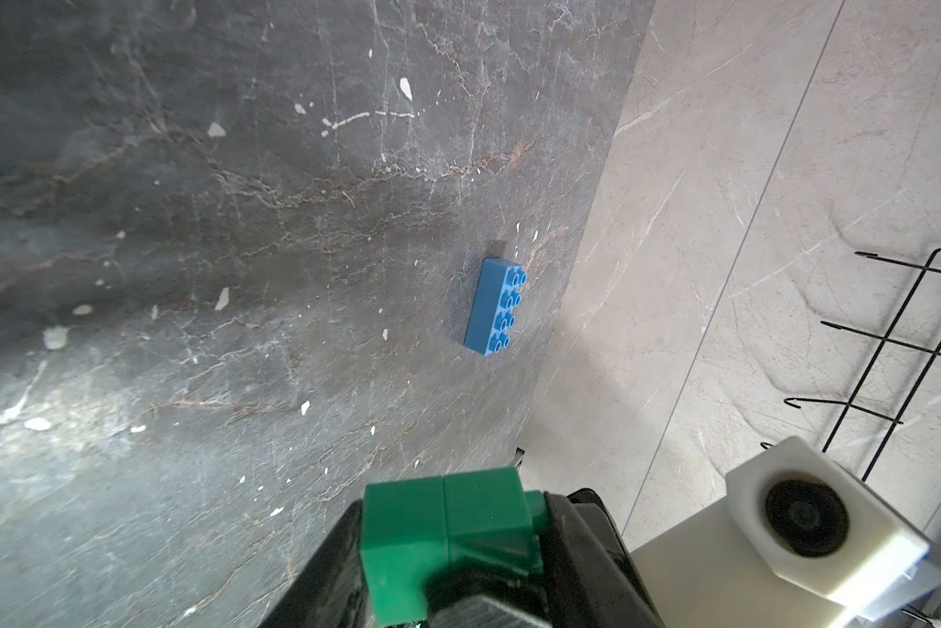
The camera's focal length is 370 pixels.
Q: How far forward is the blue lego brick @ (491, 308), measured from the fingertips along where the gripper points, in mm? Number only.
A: 168
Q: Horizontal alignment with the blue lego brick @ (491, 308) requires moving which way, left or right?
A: right
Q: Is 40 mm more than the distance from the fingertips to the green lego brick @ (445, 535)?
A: yes
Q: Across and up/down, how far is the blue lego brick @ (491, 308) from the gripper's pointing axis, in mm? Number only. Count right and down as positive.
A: [25, 24]
